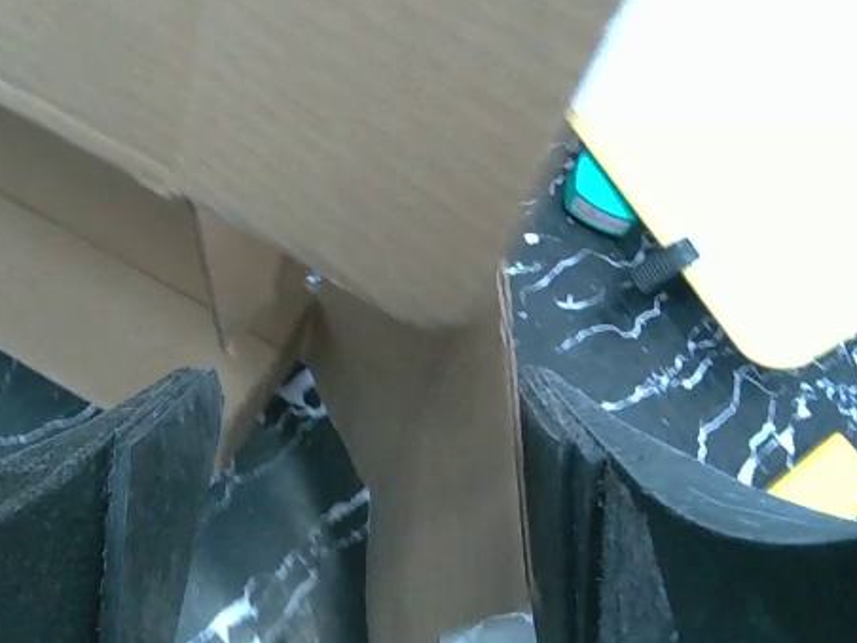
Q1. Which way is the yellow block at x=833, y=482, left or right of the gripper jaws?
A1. The yellow block at x=833, y=482? right.

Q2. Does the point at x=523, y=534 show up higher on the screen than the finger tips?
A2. No.

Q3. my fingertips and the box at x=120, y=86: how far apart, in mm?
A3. I estimate 70 mm.

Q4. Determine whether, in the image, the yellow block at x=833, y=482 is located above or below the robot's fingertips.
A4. In the image, the yellow block at x=833, y=482 is below the robot's fingertips.

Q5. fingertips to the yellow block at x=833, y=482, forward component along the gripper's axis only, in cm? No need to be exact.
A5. Something like 6 cm.

